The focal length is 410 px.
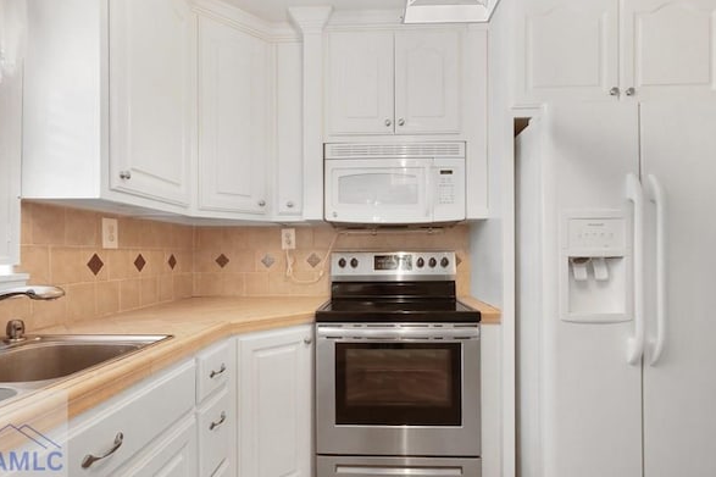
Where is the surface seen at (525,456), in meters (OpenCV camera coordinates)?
(0.71, 0.93, 1.76)

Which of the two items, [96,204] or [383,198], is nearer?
[96,204]

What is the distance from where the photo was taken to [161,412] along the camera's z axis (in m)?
1.05

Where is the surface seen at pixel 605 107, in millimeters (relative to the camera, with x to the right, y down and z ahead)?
(904, -477, 1524)

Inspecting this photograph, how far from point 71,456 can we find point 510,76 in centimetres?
192

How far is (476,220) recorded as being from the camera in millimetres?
2097

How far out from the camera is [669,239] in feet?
4.87

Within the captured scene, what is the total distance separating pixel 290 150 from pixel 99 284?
3.49 ft

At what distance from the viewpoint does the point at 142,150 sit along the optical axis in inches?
55.3

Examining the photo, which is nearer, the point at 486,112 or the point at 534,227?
the point at 534,227

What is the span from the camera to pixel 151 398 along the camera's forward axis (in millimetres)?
1005

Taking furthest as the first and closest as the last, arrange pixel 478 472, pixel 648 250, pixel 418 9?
pixel 478 472
pixel 648 250
pixel 418 9

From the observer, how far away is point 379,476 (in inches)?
70.5

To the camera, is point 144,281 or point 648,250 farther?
point 144,281

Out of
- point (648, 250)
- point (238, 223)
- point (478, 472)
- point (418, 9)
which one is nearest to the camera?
point (418, 9)

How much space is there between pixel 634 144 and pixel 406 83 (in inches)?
40.7

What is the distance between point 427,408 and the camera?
180 cm

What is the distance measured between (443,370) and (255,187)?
1.25 metres

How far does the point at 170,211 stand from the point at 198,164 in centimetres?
30

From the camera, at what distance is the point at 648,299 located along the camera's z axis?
4.88ft

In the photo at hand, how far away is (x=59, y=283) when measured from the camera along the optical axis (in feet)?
4.68

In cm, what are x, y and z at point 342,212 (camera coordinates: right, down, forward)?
(-8, -13, 205)

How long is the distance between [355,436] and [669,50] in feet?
6.99
